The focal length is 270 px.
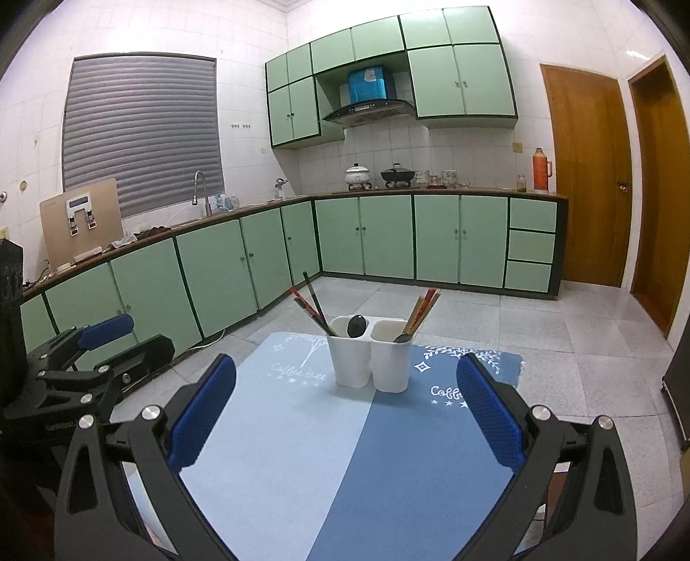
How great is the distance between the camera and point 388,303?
1949 millimetres

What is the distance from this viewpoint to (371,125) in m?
2.374

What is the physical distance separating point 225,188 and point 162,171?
25.53 inches

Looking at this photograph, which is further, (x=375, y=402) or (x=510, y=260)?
(x=510, y=260)

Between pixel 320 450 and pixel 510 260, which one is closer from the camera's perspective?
pixel 320 450

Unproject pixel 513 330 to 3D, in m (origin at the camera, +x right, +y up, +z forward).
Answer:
(1.026, -0.304, 1.390)

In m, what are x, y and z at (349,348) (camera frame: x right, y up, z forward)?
(0.007, -0.117, 0.453)

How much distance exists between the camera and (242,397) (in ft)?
1.579

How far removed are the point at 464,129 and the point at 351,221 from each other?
135.7 centimetres

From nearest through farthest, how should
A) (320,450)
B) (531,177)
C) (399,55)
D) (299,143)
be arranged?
(320,450)
(399,55)
(531,177)
(299,143)

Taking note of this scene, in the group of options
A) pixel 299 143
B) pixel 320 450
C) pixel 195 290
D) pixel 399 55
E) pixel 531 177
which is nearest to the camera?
pixel 320 450

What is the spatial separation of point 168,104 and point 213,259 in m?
1.426

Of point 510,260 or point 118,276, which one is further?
point 510,260

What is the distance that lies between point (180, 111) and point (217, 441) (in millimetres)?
2364

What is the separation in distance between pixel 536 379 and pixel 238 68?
343.7 cm

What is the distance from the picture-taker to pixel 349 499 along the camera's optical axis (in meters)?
0.273

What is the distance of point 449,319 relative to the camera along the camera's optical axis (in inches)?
64.62

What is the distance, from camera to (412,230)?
6.701ft

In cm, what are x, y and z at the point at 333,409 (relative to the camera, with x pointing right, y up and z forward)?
(-2.1, -23.1, 44.5)

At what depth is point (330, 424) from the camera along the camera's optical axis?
41.3 cm

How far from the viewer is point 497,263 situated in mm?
1780

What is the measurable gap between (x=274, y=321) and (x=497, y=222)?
1757 millimetres

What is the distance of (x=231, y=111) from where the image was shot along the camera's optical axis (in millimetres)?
2019
